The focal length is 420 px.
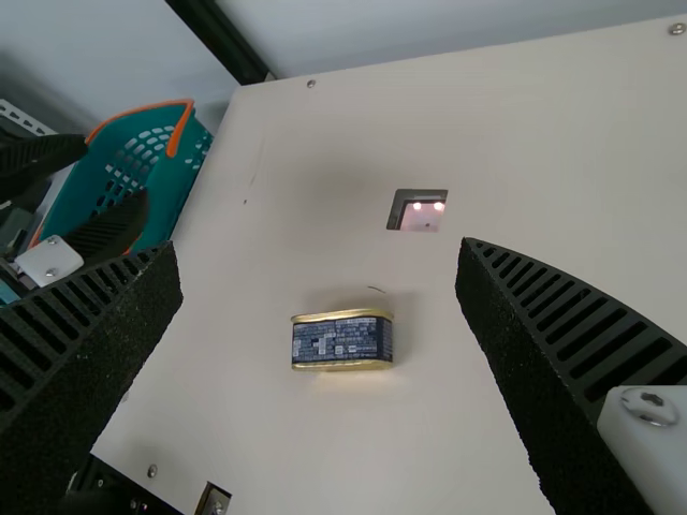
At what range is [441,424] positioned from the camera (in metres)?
0.370

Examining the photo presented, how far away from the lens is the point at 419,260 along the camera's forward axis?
441 mm

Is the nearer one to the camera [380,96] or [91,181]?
[380,96]

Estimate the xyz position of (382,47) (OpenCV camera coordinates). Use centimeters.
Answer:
(5.6, -30.7, 61.5)

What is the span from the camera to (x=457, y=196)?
17.65 inches

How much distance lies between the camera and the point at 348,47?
0.637 meters

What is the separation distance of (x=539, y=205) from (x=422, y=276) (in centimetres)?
13.1

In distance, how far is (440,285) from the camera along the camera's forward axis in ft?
1.376

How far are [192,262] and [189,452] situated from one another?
25.5cm

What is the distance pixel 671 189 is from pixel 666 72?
0.125 m

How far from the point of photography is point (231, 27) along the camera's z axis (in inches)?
25.56

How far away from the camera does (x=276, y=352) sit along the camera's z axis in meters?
0.481

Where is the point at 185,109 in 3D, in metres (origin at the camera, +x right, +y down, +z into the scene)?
(-0.252, -0.233, 0.665)

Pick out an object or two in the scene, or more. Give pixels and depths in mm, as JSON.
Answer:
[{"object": "can", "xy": [341, 341], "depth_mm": 386}]

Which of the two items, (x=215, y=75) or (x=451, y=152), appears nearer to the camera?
(x=451, y=152)

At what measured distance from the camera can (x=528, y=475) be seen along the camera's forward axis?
0.328 metres

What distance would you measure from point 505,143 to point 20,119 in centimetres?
111.6

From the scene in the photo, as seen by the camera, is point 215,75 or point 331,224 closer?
point 331,224
